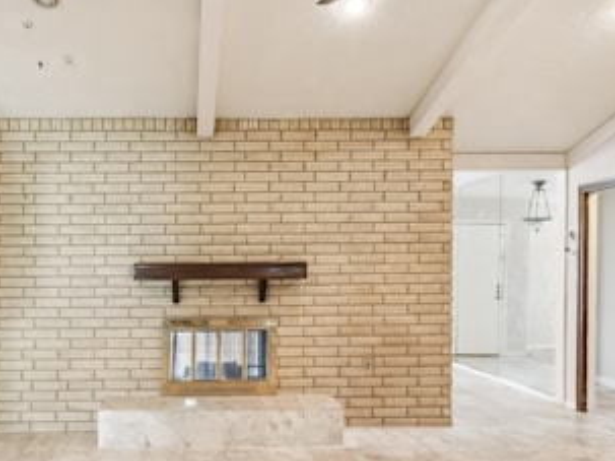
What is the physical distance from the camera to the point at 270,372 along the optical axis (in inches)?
188

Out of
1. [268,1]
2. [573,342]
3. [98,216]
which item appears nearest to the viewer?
[268,1]

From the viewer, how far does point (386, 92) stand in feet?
15.9

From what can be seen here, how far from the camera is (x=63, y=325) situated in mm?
4522

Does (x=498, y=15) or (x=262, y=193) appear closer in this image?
(x=498, y=15)

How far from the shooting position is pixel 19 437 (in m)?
4.18

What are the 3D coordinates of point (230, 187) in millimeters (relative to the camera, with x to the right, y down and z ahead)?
(-691, -358, 4911)

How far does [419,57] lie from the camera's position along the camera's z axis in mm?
4444

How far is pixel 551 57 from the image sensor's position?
4772mm

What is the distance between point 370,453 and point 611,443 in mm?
2002

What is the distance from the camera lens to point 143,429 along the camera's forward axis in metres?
4.06

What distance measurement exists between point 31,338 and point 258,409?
2020 mm

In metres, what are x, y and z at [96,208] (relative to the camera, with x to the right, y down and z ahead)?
(-1.81, -0.19, 4.66)

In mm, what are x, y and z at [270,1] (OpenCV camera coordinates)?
(-259, -1416, 3704)

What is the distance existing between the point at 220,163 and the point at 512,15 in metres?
2.36

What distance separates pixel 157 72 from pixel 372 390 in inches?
124

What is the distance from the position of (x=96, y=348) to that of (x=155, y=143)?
1823mm

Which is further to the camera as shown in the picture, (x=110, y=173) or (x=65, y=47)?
(x=110, y=173)

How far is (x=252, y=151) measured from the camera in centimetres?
497

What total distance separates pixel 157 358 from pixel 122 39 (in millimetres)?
2512

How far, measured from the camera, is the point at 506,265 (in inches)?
341

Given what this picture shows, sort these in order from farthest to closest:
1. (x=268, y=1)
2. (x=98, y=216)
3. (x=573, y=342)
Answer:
(x=573, y=342), (x=98, y=216), (x=268, y=1)
